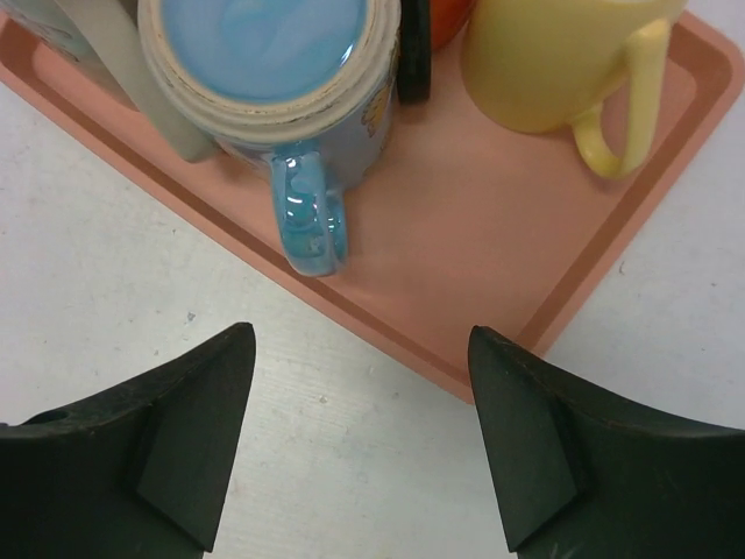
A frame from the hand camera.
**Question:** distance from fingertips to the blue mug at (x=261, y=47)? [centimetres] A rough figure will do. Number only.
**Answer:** 10

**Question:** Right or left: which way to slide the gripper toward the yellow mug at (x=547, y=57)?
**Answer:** right

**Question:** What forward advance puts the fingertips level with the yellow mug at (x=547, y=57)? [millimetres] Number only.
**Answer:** 103

